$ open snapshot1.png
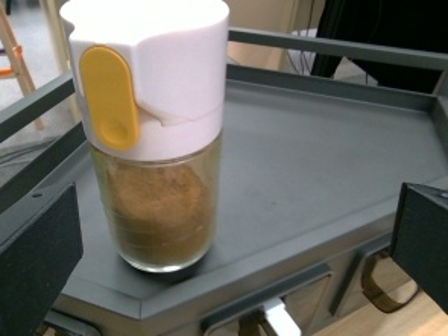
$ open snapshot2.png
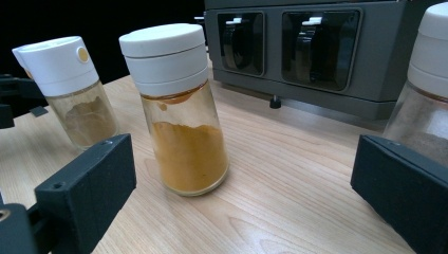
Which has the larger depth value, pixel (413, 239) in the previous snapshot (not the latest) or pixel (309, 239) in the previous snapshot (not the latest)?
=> Pixel (309, 239) in the previous snapshot (not the latest).
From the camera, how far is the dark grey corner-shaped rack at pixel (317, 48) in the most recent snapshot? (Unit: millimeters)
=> About 223 mm.
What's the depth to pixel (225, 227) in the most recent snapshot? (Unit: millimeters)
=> About 168 mm.
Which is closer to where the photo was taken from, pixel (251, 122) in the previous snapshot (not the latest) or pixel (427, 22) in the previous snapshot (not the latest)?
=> Pixel (251, 122) in the previous snapshot (not the latest).
